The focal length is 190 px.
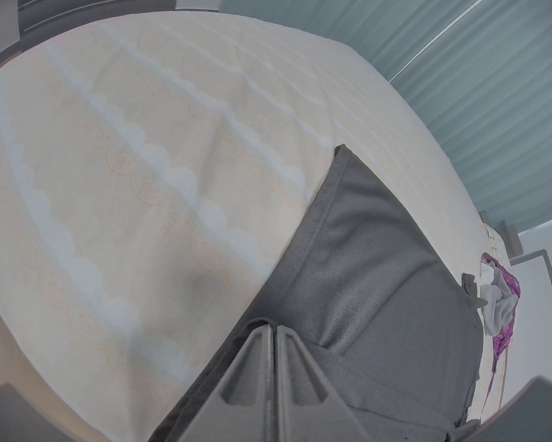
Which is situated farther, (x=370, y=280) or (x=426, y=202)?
(x=426, y=202)

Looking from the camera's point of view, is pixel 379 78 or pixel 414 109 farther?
pixel 414 109

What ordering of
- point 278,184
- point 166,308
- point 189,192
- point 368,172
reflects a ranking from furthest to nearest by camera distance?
point 368,172 → point 278,184 → point 189,192 → point 166,308

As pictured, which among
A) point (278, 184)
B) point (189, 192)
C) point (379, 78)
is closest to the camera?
point (189, 192)

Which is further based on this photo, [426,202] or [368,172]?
[426,202]

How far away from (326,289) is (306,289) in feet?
0.057

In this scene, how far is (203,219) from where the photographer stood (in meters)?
0.113

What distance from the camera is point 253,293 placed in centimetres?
11.1

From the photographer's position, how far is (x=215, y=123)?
14.5 cm

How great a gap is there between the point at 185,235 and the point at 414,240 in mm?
263

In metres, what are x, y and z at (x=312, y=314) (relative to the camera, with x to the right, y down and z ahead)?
(0.024, 0.062, 0.117)

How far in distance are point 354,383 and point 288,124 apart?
238 millimetres

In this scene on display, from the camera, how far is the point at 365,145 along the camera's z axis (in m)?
0.260

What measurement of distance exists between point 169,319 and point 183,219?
57mm

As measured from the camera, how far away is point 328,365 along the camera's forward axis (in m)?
0.105

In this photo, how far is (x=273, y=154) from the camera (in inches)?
6.35

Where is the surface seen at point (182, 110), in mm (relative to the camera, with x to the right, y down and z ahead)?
(-76, -91, 136)

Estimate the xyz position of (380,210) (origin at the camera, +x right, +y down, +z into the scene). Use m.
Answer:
(0.116, -0.013, 0.196)

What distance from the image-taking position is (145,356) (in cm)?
7.1

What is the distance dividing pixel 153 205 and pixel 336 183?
15.0 cm

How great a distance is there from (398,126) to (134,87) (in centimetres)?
57.1

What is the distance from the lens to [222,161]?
134 millimetres

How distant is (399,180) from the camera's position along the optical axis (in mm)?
274
